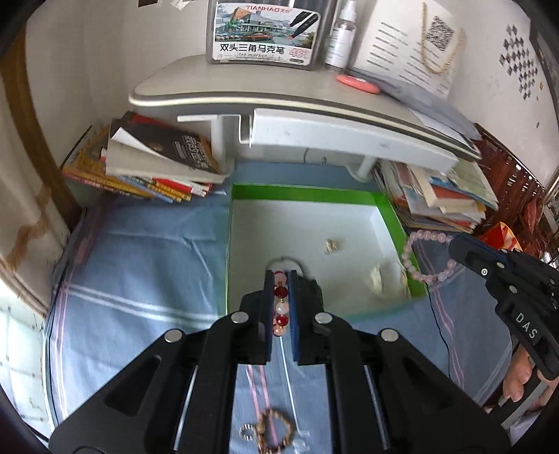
Quick one: depth of point (x=384, y=119)? -> Around 16.4cm.
the depth at point (x=412, y=181)? -> Estimated at 35.7cm.
Estimate depth: point (x=158, y=278). -> 27.5cm.
Determine whether point (x=426, y=314) is positioned at a distance of less than 10cm from the camera. (yes/no) -> no
How long would a straight line from point (x=286, y=115) to point (x=412, y=181) be? -> The distance is about 33.0cm.
For point (x=248, y=273) and point (x=262, y=214), which is farther from the camera? -> Probably point (x=262, y=214).
